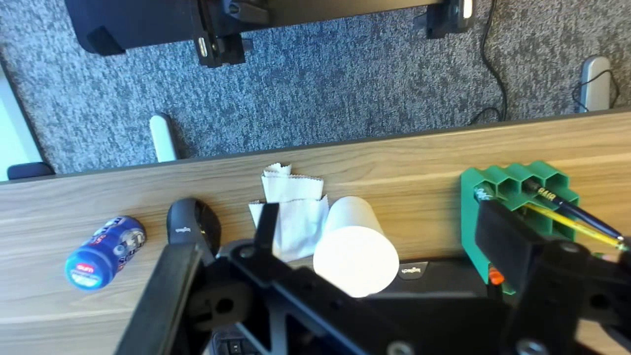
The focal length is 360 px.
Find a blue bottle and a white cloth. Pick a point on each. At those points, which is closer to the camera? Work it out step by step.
Blue bottle: at (97, 260), depth ≈ 41.8 cm
White cloth: at (292, 190), depth ≈ 46.7 cm
Depths: 41.8 < 46.7
Closer: blue bottle
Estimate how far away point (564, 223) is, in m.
0.370
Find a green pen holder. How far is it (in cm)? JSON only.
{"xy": [505, 179], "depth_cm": 40.1}
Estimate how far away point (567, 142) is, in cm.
42.0
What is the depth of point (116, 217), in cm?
49.8
